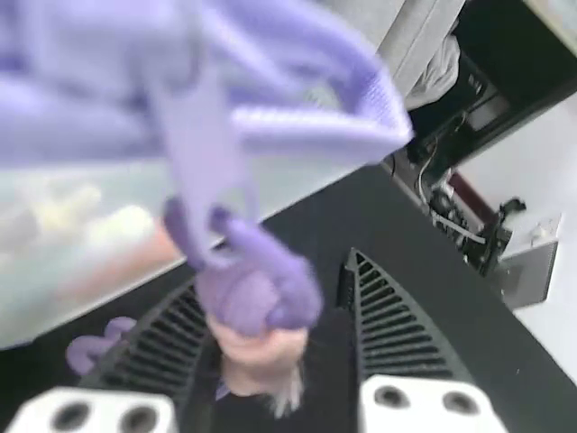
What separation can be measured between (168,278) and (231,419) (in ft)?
0.290

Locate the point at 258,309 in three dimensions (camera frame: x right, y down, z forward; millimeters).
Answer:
(-6, 22, 93)

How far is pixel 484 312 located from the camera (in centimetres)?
35.4

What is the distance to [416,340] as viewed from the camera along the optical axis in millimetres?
92

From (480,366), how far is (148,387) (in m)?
0.314

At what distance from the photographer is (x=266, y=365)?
0.099 meters

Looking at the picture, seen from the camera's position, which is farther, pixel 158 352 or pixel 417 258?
pixel 417 258

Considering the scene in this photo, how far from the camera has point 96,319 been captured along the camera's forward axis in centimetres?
22.3

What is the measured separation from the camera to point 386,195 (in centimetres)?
36.7

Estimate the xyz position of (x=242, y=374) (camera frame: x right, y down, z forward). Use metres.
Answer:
(-0.010, 0.041, 0.102)

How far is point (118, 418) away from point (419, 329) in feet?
0.214

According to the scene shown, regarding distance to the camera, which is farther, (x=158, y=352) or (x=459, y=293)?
(x=459, y=293)

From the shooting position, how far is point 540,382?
13.48 inches

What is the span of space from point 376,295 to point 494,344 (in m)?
0.290

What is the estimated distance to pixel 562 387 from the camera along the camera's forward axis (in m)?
0.351

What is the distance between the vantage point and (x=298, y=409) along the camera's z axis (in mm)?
248

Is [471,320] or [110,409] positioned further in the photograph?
[471,320]

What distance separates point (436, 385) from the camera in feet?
0.261

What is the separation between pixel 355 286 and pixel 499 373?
0.286 metres

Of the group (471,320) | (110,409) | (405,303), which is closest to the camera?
(110,409)

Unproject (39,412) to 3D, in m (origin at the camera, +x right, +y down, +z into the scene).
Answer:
(-0.043, 0.036, 0.073)

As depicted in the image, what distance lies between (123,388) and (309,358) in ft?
0.653

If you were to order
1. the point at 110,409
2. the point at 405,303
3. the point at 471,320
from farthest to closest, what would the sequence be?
1. the point at 471,320
2. the point at 405,303
3. the point at 110,409
